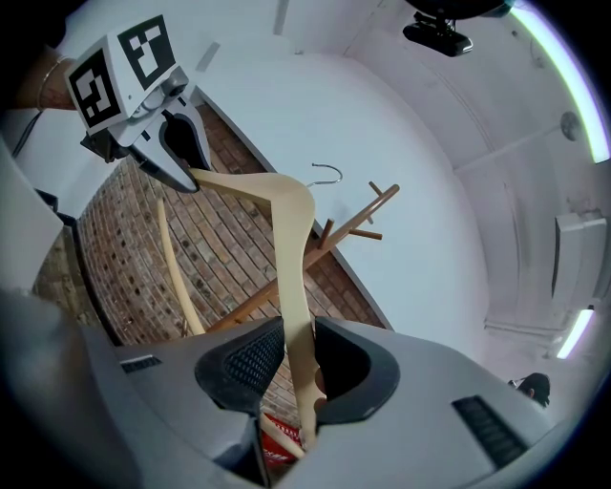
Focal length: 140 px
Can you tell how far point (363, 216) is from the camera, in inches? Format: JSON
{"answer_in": 16.9}

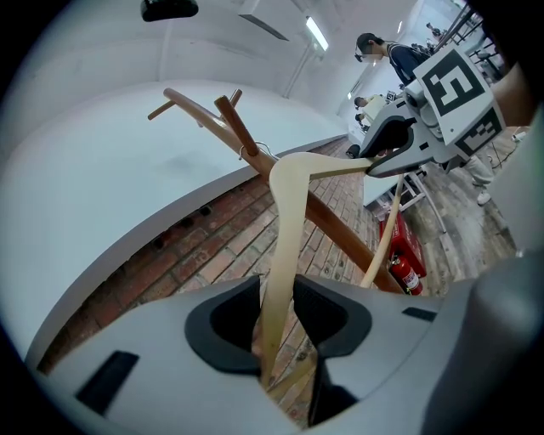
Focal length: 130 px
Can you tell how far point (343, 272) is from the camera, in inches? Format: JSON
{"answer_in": 20.4}

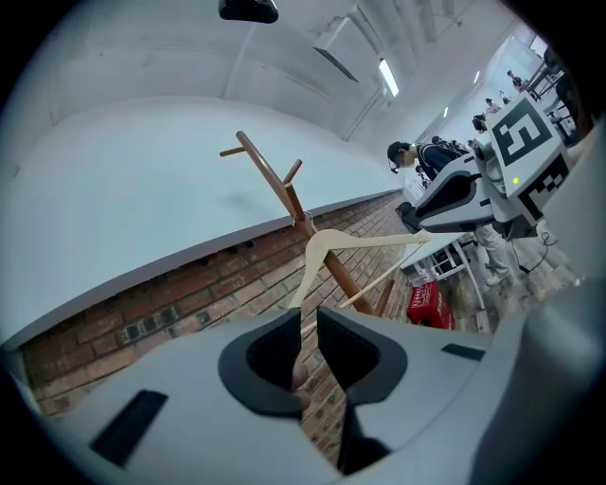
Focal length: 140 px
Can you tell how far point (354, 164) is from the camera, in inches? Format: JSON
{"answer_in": 63.1}

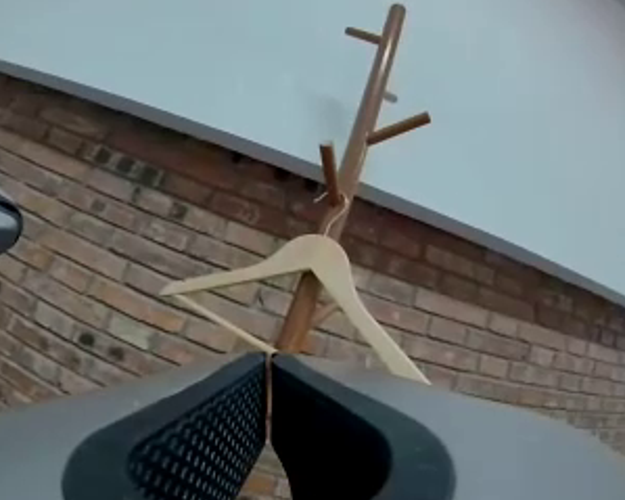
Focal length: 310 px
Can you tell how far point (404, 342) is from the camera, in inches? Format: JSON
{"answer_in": 29.3}

